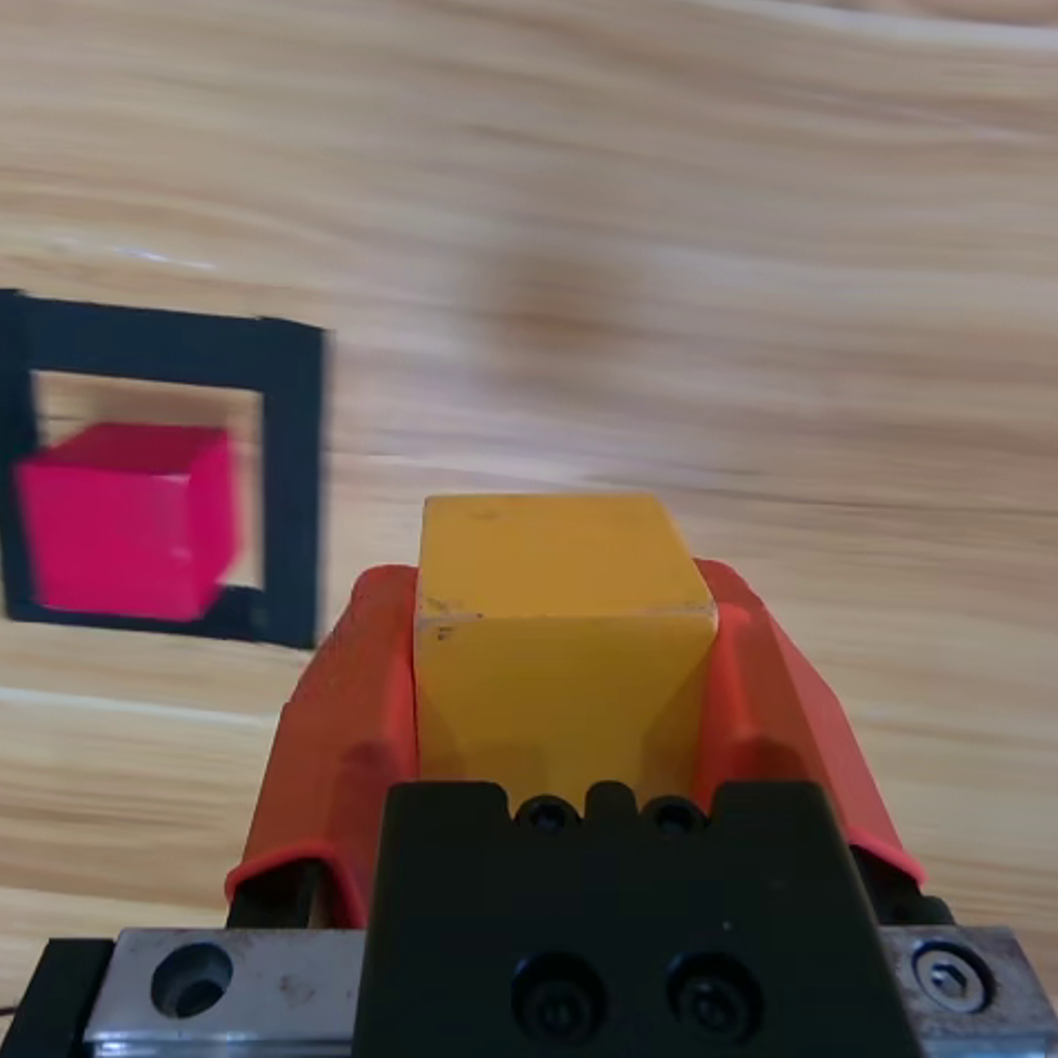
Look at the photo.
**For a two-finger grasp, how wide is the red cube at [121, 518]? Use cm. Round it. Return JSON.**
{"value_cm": 5}

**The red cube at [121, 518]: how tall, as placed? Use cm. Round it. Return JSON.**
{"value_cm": 4}

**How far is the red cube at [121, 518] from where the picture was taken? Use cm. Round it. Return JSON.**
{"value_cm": 22}

